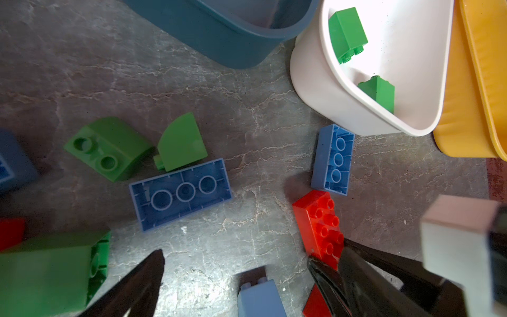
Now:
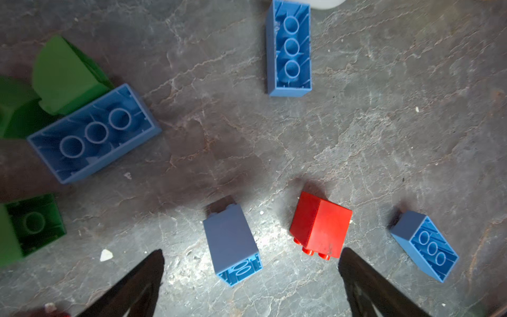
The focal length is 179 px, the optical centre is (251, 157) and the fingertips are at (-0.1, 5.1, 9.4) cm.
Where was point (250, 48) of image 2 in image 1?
[304, 146]
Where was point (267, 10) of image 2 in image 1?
[322, 124]
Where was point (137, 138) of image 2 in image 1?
[216, 204]
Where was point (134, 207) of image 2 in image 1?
[179, 262]
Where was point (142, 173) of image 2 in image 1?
[196, 229]
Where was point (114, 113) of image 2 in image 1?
[205, 179]
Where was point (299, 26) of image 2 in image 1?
[345, 146]
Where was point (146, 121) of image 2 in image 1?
[228, 192]
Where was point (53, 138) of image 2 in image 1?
[150, 189]
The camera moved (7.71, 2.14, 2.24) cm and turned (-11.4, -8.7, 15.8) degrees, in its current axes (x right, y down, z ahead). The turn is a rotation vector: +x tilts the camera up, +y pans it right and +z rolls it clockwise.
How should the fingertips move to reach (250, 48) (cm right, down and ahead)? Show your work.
Match in image 1: (304, 146)
Lens distortion: small
Corrected for the turn = (304, 146) rotated by (11.4, 8.7, -15.8) degrees = (327, 88)
Disparity in x = 327 − 250 = 77 px
Pixels from centre = 327 − 251 = 76 px
Depth = (focal length × move right − pixels from centre × move ahead) / disparity = (179 × 7.71 − 76 × 2.24) / 77 = (1380.09 − 170.24) / 77 = 1209.85 / 77 = 15.7 cm
Right of the camera ≈ -0.1 cm
Down from the camera ≈ -8.9 cm
Offset = (right, down, depth) − fingertips = (-0.1, -8.9, 15.7) − (-0.1, 5.1, 9.4) = (0.0, -14.0, 6.3) cm
Between the fingers? no
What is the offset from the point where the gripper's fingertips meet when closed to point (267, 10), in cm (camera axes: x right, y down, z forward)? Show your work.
Match in image 1: (322, 124)
Lens distortion: small
Corrected for the turn = (322, 124) rotated by (11.4, 8.7, -15.8) degrees = (343, 56)
Disparity in x = 343 − 267 = 76 px
Pixels from centre = 343 − 251 = 92 px
Depth = (focal length × move right − pixels from centre × move ahead) / disparity = (179 × 7.71 − 92 × 2.24) / 76 = (1380.09 − 206.08) / 76 = 1174.01 / 76 = 15.4 cm
Right of the camera ≈ 1.4 cm
Down from the camera ≈ -11.8 cm
Offset = (right, down, depth) − fingertips = (1.4, -11.8, 15.4) − (-0.1, 5.1, 9.4) = (1.5, -16.9, 6.0) cm
Between the fingers? no
